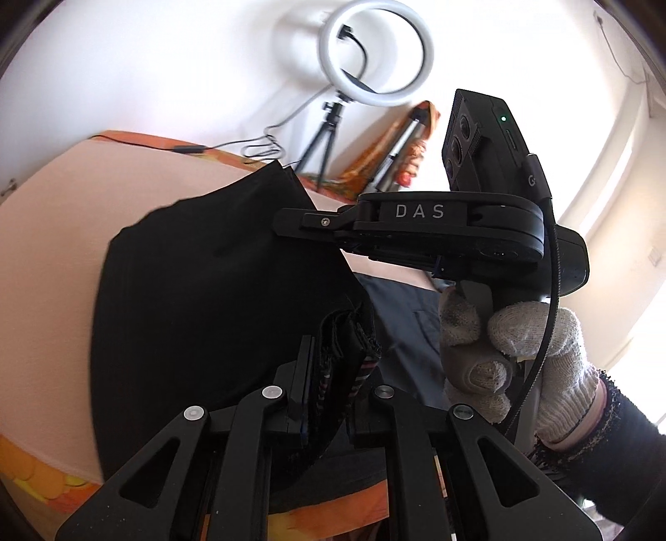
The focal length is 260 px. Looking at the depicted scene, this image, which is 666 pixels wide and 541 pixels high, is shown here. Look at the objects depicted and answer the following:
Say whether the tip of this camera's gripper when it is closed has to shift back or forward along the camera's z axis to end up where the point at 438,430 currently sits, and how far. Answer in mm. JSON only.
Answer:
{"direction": "back", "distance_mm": 70}

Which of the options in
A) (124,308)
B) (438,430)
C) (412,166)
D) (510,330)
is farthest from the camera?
(412,166)

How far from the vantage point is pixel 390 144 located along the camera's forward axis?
1.772 feet

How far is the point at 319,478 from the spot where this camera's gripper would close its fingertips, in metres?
0.116

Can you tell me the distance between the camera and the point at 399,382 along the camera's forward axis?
252 millimetres

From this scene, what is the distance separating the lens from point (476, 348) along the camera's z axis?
109mm

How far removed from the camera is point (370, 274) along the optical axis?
0.402 m

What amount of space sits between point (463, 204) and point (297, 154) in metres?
0.561

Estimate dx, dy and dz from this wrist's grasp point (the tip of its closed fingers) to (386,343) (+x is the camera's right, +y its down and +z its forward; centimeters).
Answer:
(6.6, 4.3, 15.3)

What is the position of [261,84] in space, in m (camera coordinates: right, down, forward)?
(-0.144, -0.408, 0.420)

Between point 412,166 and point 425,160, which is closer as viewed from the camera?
point 412,166

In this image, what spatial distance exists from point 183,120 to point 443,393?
27.25 inches

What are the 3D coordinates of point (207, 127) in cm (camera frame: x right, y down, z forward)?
(-27.2, -33.2, 45.9)

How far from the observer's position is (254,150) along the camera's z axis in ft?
1.732

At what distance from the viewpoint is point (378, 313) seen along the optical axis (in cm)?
31.1

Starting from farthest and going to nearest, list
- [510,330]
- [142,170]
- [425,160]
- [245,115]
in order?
[425,160]
[245,115]
[142,170]
[510,330]

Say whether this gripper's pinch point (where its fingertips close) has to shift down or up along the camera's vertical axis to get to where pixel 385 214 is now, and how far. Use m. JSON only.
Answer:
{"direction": "up", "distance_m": 0.059}

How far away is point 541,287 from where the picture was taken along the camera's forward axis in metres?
0.086

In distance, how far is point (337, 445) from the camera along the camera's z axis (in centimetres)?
17.4

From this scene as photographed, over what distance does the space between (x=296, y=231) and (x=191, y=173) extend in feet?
1.097

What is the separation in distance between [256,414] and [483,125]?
0.153 meters

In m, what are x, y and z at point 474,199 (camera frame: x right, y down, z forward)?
(0.052, -0.027, 0.078)

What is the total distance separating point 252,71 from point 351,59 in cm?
21.4

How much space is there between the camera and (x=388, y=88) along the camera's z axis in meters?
0.470

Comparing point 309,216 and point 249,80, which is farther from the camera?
point 249,80

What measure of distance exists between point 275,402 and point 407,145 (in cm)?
59.3
